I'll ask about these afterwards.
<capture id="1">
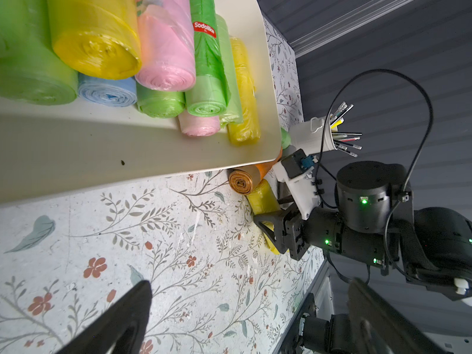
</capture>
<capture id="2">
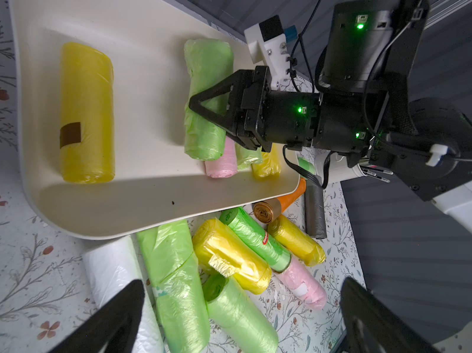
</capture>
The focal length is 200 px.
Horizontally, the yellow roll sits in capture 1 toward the left.
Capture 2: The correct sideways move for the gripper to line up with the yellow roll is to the left.
